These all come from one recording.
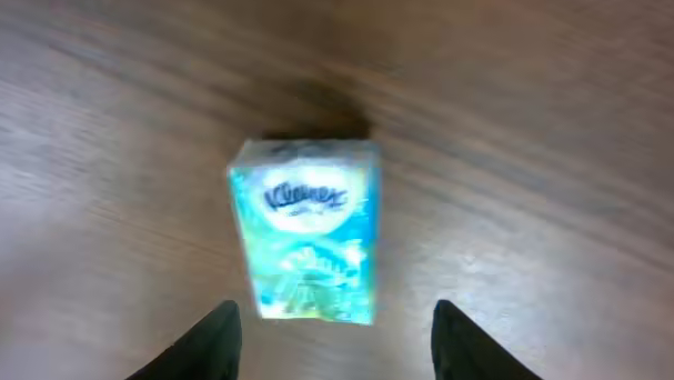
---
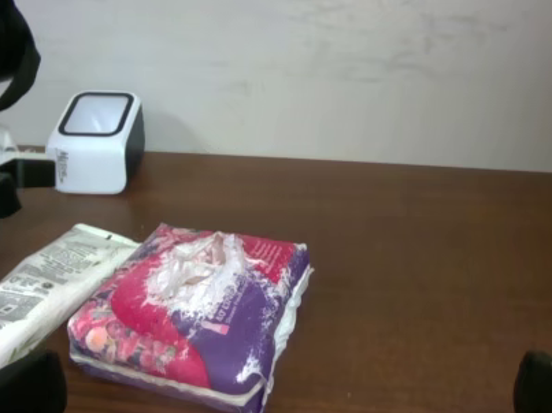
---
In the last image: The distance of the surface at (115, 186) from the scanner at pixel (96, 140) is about 2.2 inches.
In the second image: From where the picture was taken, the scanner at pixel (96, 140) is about 19.9 inches away.
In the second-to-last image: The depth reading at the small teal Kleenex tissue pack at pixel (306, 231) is 5.4 inches.
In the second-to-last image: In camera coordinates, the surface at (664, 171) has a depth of 5.4 inches.
